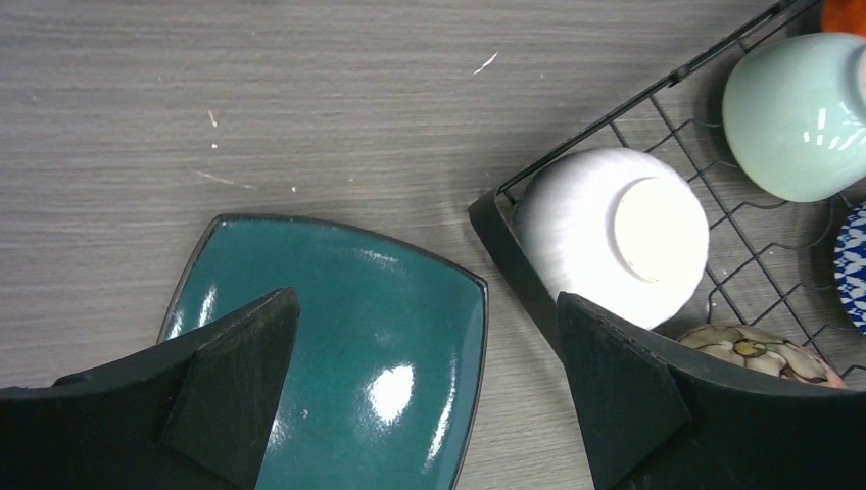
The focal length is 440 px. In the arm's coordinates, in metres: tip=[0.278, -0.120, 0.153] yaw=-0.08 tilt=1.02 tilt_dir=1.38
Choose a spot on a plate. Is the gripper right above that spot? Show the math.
Plate: pixel (371, 428)
Spot straight below the gripper: (392, 303)
Offset right in the image ≈ -0.011 m
Offset up in the image ≈ -0.074 m
Image right, in the arm's axes = (cos(yaw), sin(yaw)) = (cos(-0.08), sin(-0.08)) = (0.997, -0.080)
Image up, in the arm's axes = (-sin(yaw), cos(yaw)) = (0.080, 0.997)
Move = offset right * image right + offset up * image up = -0.011 * (0.997, -0.080) + (-0.074) * (0.080, 0.997) = (-0.017, -0.073) m
Goal = tip + move = (0.278, -0.120) + (-0.017, -0.073) = (0.261, -0.193) m
Length of the move = sqrt((-0.017)^2 + (-0.073)^2) = 0.075 m
Lined up (within 0.02 m)? 0.075 >= 0.02, so no
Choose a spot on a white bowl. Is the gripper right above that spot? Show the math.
White bowl: pixel (612, 229)
Spot straight below the gripper: (392, 303)
Offset right in the image ≈ 0.102 m
Offset up in the image ≈ 0.035 m
Image right, in the arm's axes = (cos(yaw), sin(yaw)) = (cos(-0.08), sin(-0.08)) = (0.997, -0.080)
Image up, in the arm's axes = (-sin(yaw), cos(yaw)) = (0.080, 0.997)
Move = offset right * image right + offset up * image up = 0.102 * (0.997, -0.080) + 0.035 * (0.080, 0.997) = (0.104, 0.027) m
Goal = tip + move = (0.278, -0.120) + (0.104, 0.027) = (0.382, -0.093) m
Length of the move = sqrt(0.104^2 + 0.027^2) = 0.107 m
Lined up (within 0.02 m)? 0.107 >= 0.02, so no
